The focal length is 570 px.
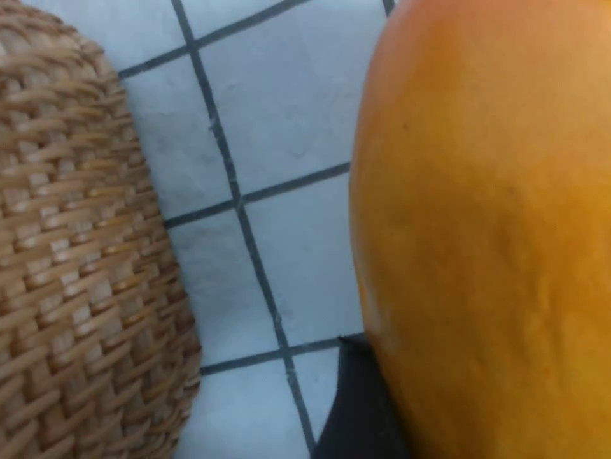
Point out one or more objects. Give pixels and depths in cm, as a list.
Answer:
- mango (512, 243): 7.5 cm

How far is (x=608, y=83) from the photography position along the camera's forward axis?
0.074 metres

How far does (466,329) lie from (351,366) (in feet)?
0.093

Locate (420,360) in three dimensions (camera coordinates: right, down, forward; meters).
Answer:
(0.017, 0.019, 0.084)

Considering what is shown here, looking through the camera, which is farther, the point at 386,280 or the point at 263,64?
the point at 263,64

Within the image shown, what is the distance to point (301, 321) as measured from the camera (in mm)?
150

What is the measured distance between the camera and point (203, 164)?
0.154m

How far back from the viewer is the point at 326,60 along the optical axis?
5.72 inches

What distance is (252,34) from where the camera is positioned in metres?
0.149

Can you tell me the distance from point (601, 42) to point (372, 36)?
7.4 centimetres

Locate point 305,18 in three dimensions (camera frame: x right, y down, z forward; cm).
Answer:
(0.0, -5.3, 14.6)

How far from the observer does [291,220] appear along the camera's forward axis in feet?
0.490

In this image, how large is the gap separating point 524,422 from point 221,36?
0.387ft

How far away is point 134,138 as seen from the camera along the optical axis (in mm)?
139

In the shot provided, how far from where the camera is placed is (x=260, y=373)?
15.4 centimetres

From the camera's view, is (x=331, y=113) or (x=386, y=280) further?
(x=331, y=113)

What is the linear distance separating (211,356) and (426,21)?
10.6 centimetres
